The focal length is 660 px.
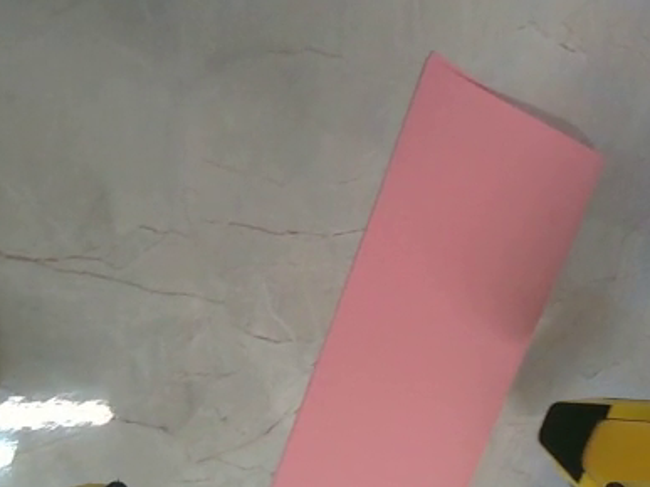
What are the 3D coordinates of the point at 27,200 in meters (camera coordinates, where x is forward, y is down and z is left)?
(0.094, -0.006, 0.041)

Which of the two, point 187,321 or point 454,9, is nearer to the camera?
point 187,321

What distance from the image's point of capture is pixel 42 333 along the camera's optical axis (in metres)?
0.102

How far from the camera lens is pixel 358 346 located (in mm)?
161

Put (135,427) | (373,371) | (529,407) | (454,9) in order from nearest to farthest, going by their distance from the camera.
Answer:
1. (135,427)
2. (454,9)
3. (373,371)
4. (529,407)

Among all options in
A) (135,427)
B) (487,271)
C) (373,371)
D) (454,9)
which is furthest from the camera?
(487,271)

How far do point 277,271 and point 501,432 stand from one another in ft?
0.492

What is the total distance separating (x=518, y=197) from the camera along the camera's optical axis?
0.623ft

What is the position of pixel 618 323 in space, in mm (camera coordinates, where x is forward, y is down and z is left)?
(298, 37, -137)

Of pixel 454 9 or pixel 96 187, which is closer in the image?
pixel 96 187

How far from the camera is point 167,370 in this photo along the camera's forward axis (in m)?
0.122

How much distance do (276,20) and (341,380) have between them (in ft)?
0.284

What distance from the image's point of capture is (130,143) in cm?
10.2

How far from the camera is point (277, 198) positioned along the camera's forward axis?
126mm

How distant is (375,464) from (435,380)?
0.030 meters

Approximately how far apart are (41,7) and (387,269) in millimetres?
95

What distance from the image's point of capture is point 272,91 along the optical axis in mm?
117

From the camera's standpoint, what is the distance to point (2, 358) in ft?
0.325

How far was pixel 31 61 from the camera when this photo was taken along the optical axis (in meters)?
0.088

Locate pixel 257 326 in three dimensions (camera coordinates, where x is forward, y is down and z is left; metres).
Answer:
(0.134, 0.017, 0.013)

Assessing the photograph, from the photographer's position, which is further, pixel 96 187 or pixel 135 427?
pixel 135 427

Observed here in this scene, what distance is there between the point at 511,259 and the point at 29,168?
14.7 cm

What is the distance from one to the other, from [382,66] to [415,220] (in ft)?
0.134
